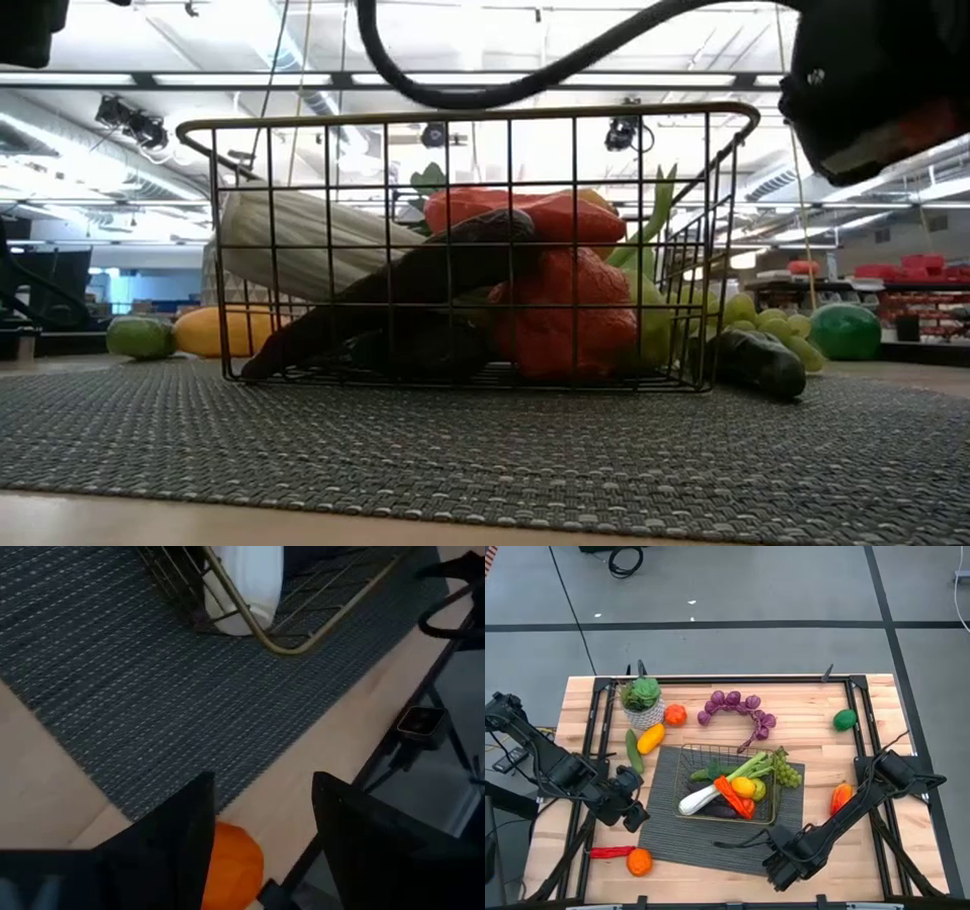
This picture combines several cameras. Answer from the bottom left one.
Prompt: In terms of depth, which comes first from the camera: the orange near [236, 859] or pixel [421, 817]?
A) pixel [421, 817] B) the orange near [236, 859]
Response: B

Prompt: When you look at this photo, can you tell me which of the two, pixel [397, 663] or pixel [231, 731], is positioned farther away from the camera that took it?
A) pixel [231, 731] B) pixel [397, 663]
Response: B

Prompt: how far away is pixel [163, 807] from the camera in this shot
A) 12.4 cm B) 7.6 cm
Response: B

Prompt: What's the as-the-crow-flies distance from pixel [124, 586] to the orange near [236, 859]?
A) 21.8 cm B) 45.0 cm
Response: A

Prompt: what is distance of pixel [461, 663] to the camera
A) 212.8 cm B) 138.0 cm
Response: A

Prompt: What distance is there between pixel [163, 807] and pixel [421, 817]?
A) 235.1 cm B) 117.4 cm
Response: A

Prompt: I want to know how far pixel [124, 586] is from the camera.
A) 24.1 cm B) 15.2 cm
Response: A

